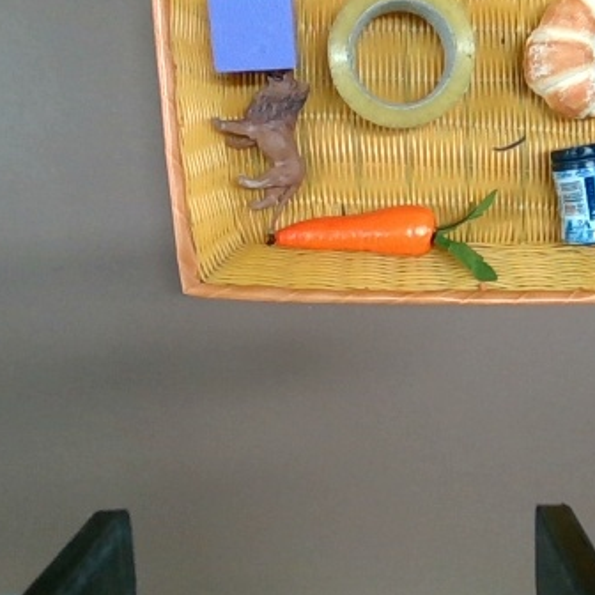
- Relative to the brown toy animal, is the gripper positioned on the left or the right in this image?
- Right
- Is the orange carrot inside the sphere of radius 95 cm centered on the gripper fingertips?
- Yes
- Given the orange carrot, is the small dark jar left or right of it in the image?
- Right
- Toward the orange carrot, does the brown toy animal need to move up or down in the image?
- Down
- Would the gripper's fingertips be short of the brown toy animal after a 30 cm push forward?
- Yes
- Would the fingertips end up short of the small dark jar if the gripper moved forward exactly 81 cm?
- No
